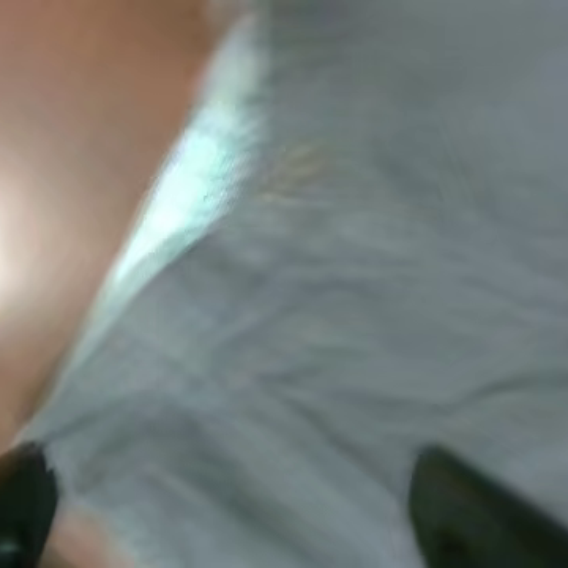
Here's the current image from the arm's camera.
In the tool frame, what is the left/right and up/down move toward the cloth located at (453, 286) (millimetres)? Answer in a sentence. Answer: Move 101 mm to the right and 27 mm down.
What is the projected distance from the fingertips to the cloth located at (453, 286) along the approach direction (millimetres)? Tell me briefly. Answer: Looks like 140 mm.
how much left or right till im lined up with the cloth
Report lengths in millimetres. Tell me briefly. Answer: Maybe 101 mm to the right.
